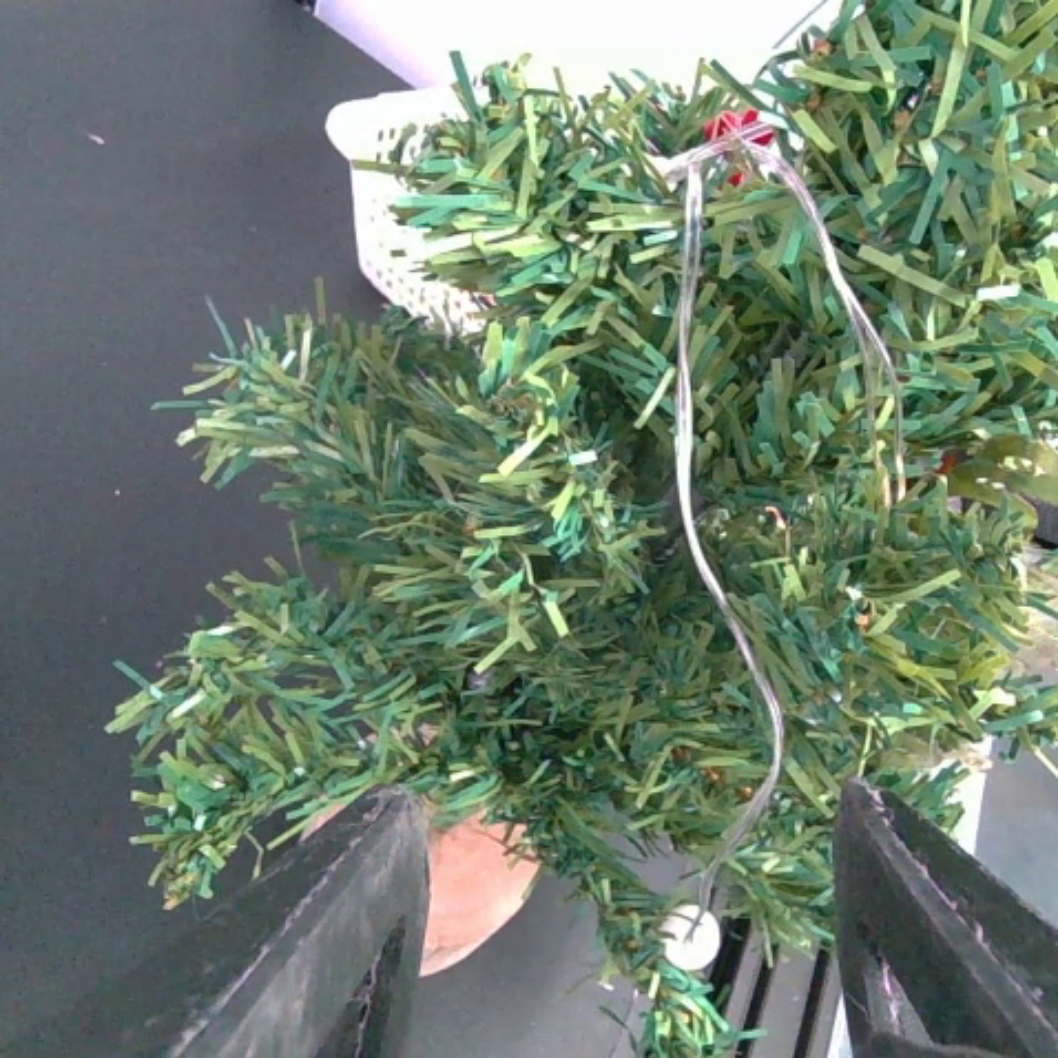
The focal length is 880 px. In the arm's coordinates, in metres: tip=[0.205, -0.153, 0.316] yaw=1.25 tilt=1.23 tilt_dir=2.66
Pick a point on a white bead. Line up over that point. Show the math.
White bead: pixel (689, 941)
Spot straight below the gripper: below the picture
Error right in the picture ≈ 0.067 m
Error up in the picture ≈ 0.031 m
Picture right, in the arm's axes = (cos(yaw), sin(yaw)) = (cos(1.25), sin(1.25)) = (0.315, 0.949)
Picture up, in the arm's axes = (-sin(yaw), cos(yaw)) = (-0.949, 0.315)
Move = error right × picture right + error up × picture up = 0.067 × (0.315, 0.949) + 0.031 × (-0.949, 0.315) = (-0.008, 0.073) m
New position = tip + move = (0.205, -0.153) + (-0.008, 0.073) = (0.197, -0.080) m
Distance to move = √((-0.008)² + 0.073²) = 0.073 m
Lined up already (within 0.02 m)? 0.073 ≥ 0.02, so no
